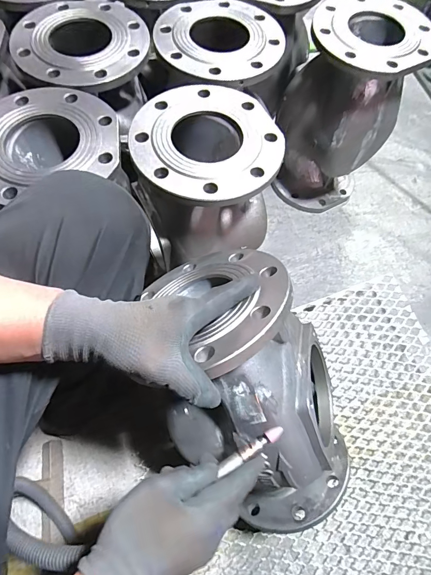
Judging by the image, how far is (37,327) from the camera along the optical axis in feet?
0.925

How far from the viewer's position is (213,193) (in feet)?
1.538

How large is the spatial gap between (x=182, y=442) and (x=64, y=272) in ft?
0.865

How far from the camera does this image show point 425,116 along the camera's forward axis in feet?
3.572

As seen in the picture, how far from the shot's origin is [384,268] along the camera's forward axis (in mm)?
862

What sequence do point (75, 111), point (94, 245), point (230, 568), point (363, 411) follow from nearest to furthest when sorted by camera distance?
point (94, 245) → point (75, 111) → point (230, 568) → point (363, 411)

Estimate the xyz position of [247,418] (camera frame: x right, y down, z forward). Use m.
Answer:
(0.034, 0.140, 0.380)

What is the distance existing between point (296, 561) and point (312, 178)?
2.632 ft

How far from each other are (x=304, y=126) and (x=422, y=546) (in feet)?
2.686

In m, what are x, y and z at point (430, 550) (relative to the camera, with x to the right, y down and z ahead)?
(0.372, 0.457, 0.609)

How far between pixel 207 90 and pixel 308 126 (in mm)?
301

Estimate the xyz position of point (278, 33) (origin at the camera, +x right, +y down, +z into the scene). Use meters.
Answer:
(0.102, -0.413, 0.616)

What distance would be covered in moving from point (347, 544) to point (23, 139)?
83.5cm

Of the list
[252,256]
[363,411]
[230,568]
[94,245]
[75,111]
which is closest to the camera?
[94,245]

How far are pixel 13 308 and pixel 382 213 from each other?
0.892m

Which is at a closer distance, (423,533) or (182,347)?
(182,347)

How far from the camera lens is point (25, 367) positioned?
338 mm

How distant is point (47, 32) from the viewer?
1.921 ft

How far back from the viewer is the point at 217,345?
1.120 feet

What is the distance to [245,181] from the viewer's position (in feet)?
1.582

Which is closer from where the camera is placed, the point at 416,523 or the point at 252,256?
the point at 252,256

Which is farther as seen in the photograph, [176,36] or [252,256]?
[176,36]

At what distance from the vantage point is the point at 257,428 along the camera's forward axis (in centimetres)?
38.3
